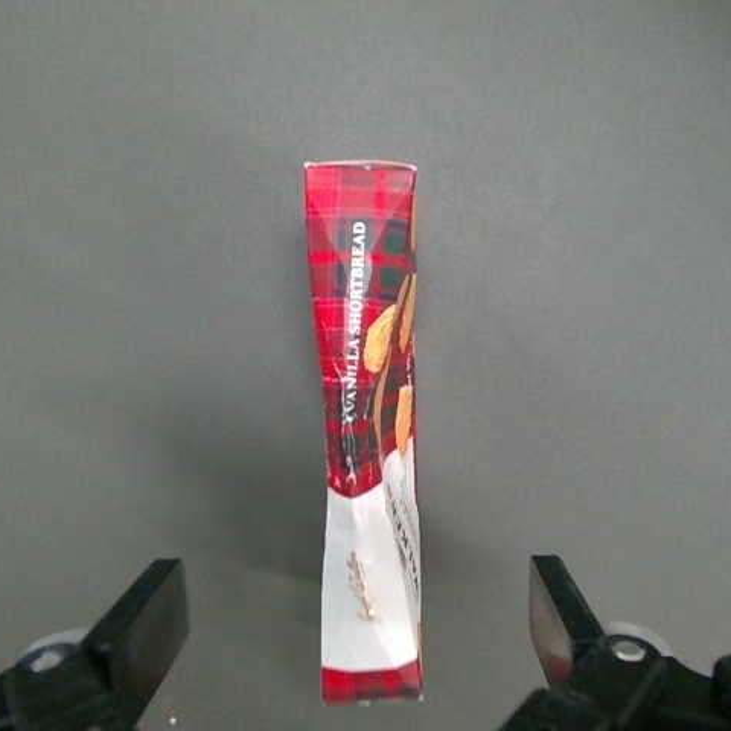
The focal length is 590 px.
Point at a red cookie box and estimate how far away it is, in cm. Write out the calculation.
Location: (366, 442)
Edges: (360, 161), (367, 700)
Size in the image = sqrt((367 - 360)^2 + (700 - 161)^2) = 539 px
Real size: about 21.0 cm
Distance = focal length * real size / size in the image = 590 * 21.0 / 539 = 23.0 cm
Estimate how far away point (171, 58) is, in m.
0.305
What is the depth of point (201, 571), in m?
0.334
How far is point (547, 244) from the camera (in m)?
0.321
